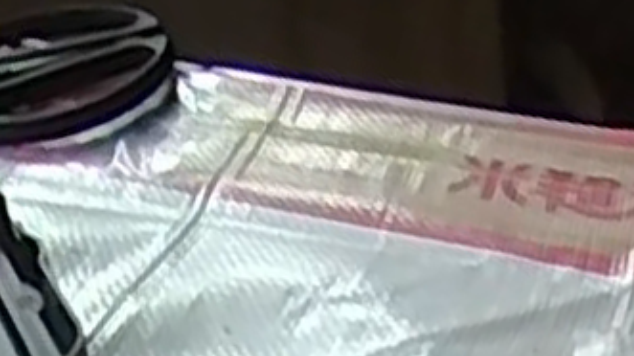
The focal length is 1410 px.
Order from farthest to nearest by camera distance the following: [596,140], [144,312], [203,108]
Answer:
[203,108] > [596,140] > [144,312]

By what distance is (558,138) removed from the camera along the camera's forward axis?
0.47m

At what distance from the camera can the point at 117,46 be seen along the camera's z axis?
529 mm

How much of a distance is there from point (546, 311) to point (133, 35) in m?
0.21

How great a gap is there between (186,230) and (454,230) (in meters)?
0.09

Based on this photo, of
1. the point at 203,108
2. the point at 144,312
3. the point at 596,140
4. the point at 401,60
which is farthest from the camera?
the point at 401,60

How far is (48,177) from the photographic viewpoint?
486 mm

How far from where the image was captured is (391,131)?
0.48m

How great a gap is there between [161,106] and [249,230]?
9.3 cm

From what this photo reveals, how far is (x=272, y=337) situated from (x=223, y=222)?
6.2cm

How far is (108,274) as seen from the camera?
1.422ft

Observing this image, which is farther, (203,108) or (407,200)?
(203,108)

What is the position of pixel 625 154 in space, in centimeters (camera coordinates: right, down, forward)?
(10.0, -0.8, 45.3)

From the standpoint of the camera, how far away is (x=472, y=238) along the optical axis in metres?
0.42

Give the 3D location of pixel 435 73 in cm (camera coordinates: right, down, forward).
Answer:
(15.7, -13.8, 186.3)

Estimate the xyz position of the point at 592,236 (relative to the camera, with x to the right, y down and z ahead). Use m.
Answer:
(0.082, 0.017, 0.418)

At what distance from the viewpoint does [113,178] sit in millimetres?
476

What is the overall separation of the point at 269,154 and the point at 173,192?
0.04 m

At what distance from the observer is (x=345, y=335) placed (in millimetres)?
393

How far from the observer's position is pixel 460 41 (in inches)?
73.14

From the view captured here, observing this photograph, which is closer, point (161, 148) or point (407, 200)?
point (407, 200)

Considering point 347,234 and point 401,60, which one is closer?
point 347,234

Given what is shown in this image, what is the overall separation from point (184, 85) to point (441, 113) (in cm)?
10.1
